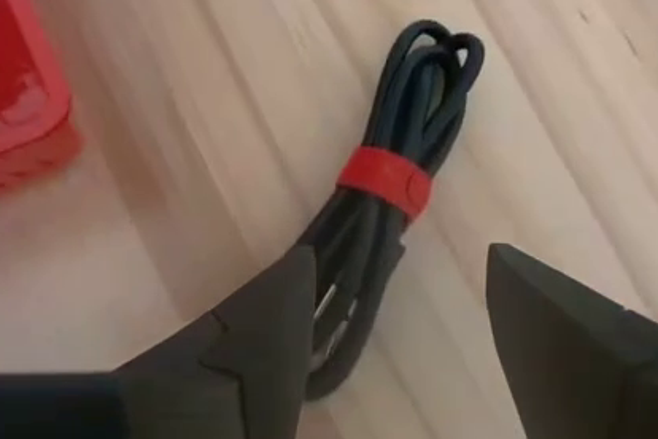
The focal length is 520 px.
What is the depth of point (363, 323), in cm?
14.7
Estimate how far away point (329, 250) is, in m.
0.149
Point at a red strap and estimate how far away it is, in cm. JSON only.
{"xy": [380, 174], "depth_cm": 14.9}
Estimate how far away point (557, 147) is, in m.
0.193
